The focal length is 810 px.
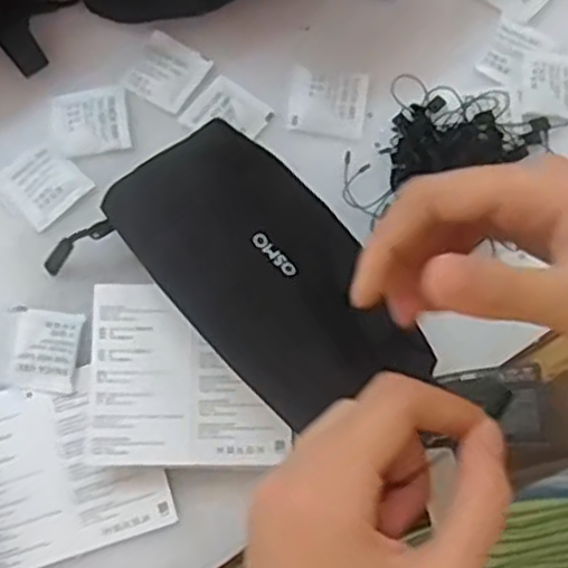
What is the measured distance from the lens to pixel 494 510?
0.820 ft

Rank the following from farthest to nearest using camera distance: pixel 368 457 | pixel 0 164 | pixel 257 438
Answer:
pixel 0 164
pixel 257 438
pixel 368 457

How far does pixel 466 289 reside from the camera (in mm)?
243

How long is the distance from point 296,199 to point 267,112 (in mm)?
71

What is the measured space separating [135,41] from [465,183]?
0.864ft

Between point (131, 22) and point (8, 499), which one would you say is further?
point (131, 22)

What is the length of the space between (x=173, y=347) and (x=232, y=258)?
0.062m

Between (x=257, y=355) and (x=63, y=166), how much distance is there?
16.4 cm

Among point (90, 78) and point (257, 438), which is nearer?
point (257, 438)

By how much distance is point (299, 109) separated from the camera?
45.8 centimetres

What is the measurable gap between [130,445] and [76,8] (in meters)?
0.254

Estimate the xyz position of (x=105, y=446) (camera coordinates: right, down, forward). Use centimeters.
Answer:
(-8.8, 8.0, 39.5)

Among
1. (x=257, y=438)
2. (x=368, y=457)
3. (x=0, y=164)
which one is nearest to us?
(x=368, y=457)

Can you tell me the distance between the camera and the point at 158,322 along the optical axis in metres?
0.410

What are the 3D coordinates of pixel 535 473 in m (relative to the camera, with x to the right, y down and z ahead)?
(0.150, 0.113, 0.493)

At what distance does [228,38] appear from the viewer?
0.467m

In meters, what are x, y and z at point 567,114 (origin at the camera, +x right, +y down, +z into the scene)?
(0.159, -0.095, 0.461)

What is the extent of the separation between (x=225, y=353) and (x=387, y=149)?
0.520ft

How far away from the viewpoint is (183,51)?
1.519 feet

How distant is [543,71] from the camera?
0.465 meters

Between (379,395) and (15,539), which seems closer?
(379,395)

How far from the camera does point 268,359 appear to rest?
14.54 inches

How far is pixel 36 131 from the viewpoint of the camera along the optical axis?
1.472 feet
